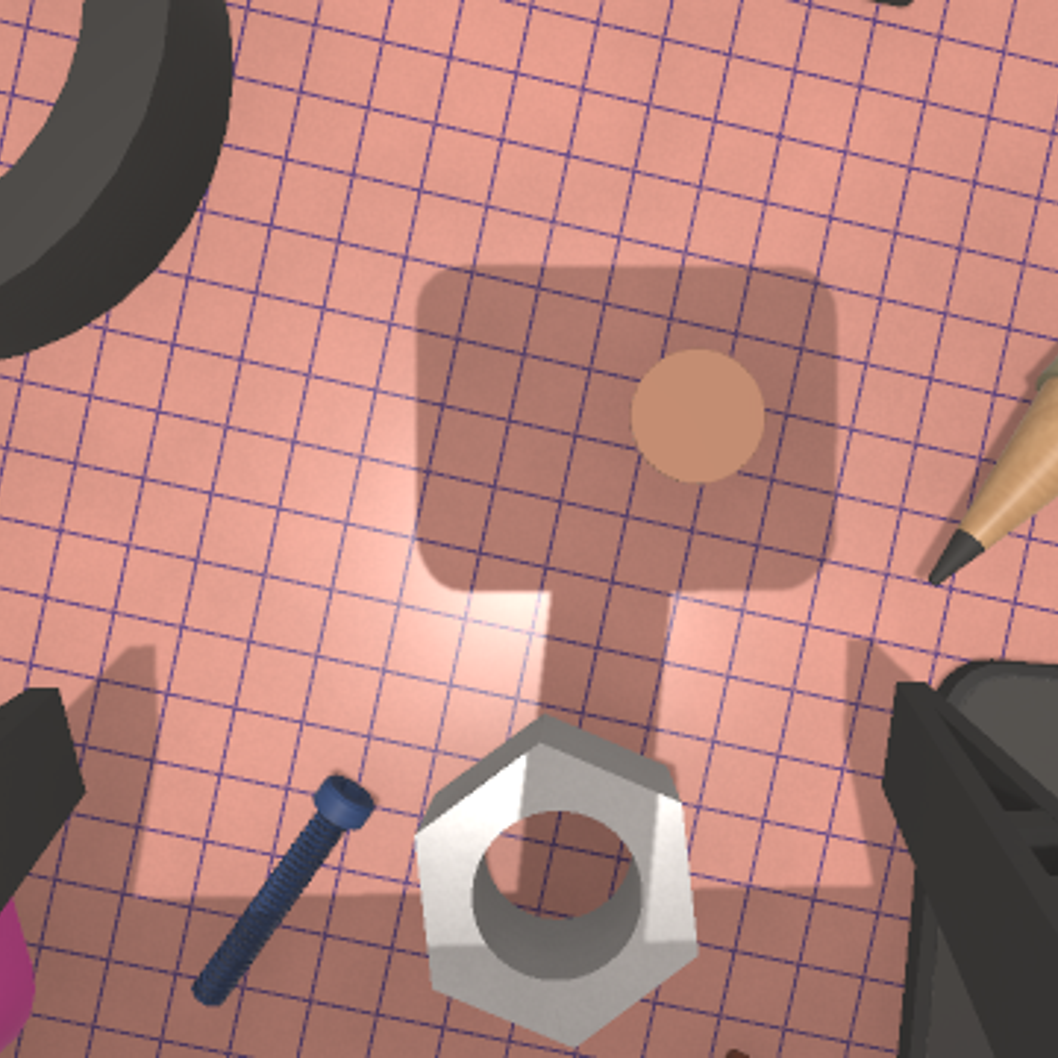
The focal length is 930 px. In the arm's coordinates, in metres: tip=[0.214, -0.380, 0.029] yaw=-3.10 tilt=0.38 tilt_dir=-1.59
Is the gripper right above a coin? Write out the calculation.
Coin: pixel (697, 415)
Going straight down, the gripper lands at: (499, 694)
Gap right in the image ≈ 0.033 m
Gap up in the image ≈ 0.046 m
Image right, in the arm's axes = (cos(yaw), sin(yaw)) = (cos(-3.10), sin(-3.10)) = (-0.999, -0.042)
Image up, in the arm's axes = (-sin(yaw), cos(yaw)) = (0.042, -0.999)
Move = gap right × image right + gap up × image up = 0.033 × (-0.999, -0.042) + 0.046 × (0.042, -0.999) = (-0.031, -0.047) m
New position = tip + move = (0.214, -0.380) + (-0.031, -0.047) = (0.183, -0.427) m
Length of the move = √((-0.031)² + (-0.047)²) = 0.056 m
Lined up (within 0.02 m)? 0.056 ≥ 0.02, so no
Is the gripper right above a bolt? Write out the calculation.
Bolt: pixel (283, 886)
Going straight down, the gripper lands at: (499, 694)
Gap right in the image ≈ -0.033 m
Gap up in the image ≈ -0.028 m
Image right, in the arm's axes = (cos(yaw), sin(yaw)) = (cos(-3.10), sin(-3.10)) = (-0.999, -0.042)
Image up, in the arm's axes = (-sin(yaw), cos(yaw)) = (0.042, -0.999)
Move = gap right × image right + gap up × image up = -0.033 × (-0.999, -0.042) + (-0.028) × (0.042, -0.999) = (0.032, 0.029) m
New position = tip + move = (0.214, -0.380) + (0.032, 0.029) = (0.246, -0.351) m
Length of the move = √(0.032² + 0.029²) = 0.043 m
Lined up (within 0.02 m)? 0.043 ≥ 0.02, so no
